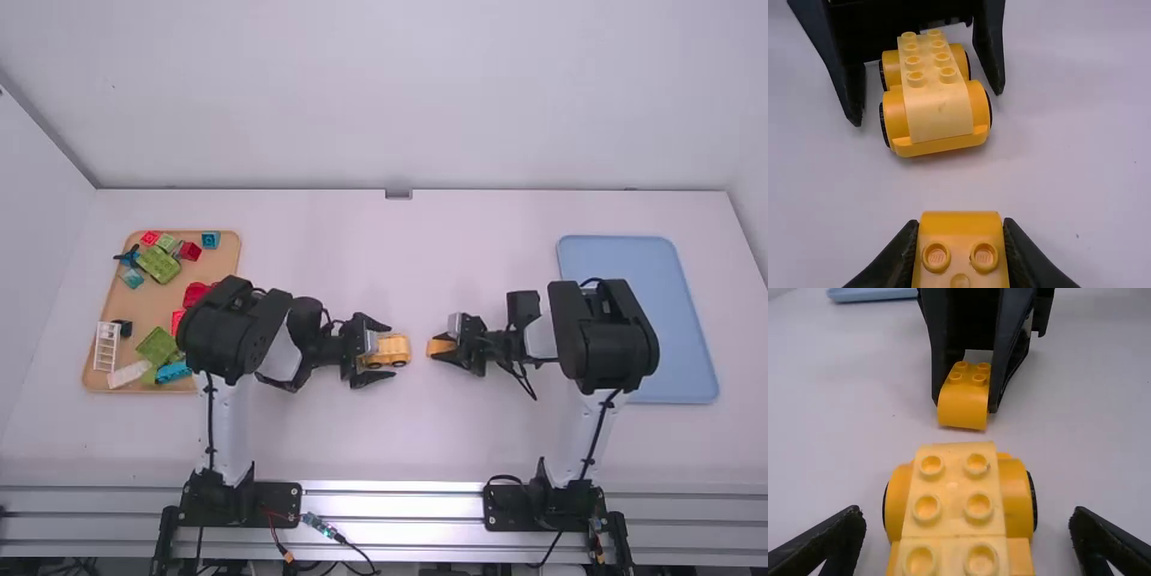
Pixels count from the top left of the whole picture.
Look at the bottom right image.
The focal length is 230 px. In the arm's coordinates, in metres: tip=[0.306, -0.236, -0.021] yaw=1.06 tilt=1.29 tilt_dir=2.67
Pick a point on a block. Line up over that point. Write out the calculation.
Block: at (964, 408)
Going straight down, the gripper lands at: (966, 519)
Offset right in the picture ≈ 0.000 m
Offset up in the picture ≈ 0.073 m
Picture right, in the arm's axes = (cos(yaw), sin(yaw)) = (cos(1.06), sin(1.06)) = (0.489, 0.872)
Picture up, in the arm's axes = (-sin(yaw), cos(yaw)) = (-0.872, 0.489)
Move = offset right * picture right + offset up * picture up = 0.000 * (0.489, 0.872) + 0.073 * (-0.872, 0.489) = (-0.064, 0.036) m
Goal = tip + move = (0.306, -0.236) + (-0.064, 0.036) = (0.242, -0.200) m
Length of the move = sqrt((-0.064)^2 + 0.036^2) = 0.073 m
Lined up before moving (within 0.02 m)? 0.073 >= 0.02, so no
